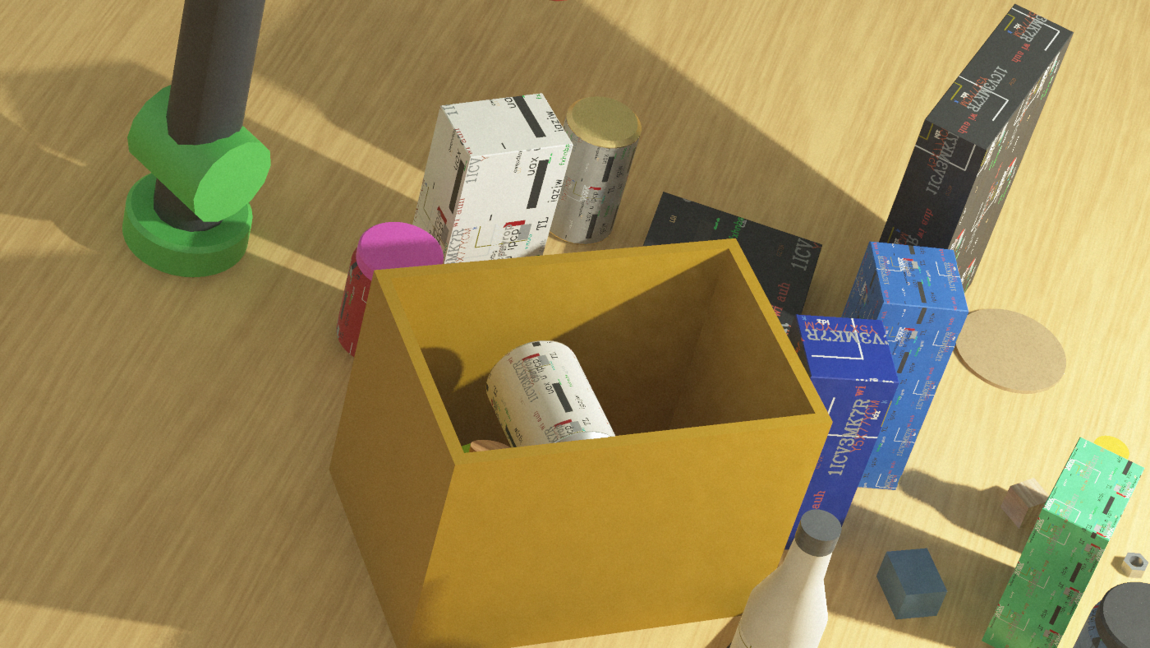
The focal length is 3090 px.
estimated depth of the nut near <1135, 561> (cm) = 257
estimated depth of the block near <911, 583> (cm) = 247
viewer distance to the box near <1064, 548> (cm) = 238
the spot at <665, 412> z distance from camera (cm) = 254
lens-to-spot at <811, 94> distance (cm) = 294
